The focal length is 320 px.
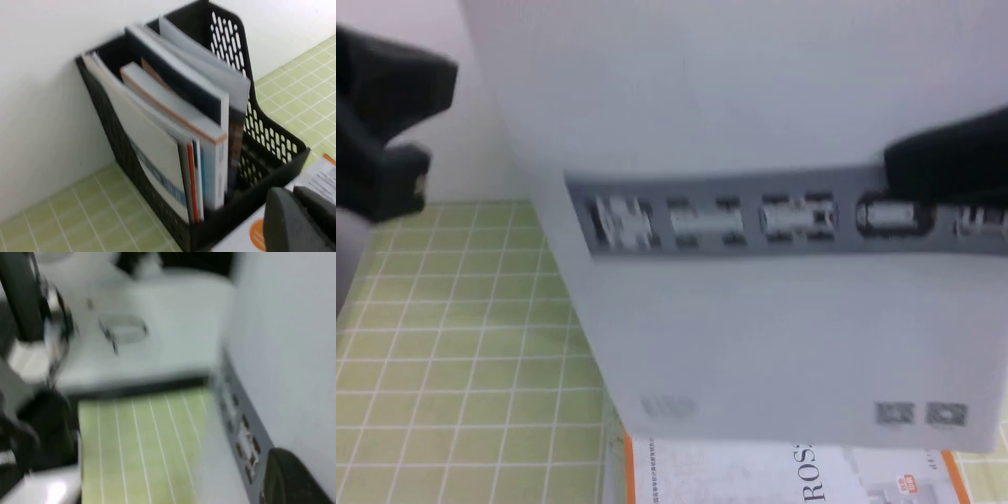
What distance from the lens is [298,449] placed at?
11.0 centimetres

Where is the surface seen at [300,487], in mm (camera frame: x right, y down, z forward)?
(37, 28, 86)

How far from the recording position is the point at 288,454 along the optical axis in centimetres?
10.4

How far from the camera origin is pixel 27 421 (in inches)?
22.98

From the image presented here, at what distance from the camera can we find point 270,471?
111 millimetres

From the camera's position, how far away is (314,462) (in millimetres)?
99

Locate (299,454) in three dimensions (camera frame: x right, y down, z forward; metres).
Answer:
(0.045, 0.024, 0.106)

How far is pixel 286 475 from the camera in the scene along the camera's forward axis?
9.2 centimetres

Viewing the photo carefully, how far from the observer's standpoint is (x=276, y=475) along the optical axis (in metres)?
0.102

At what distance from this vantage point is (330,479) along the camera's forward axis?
9.1 centimetres

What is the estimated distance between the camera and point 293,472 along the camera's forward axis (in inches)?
3.68
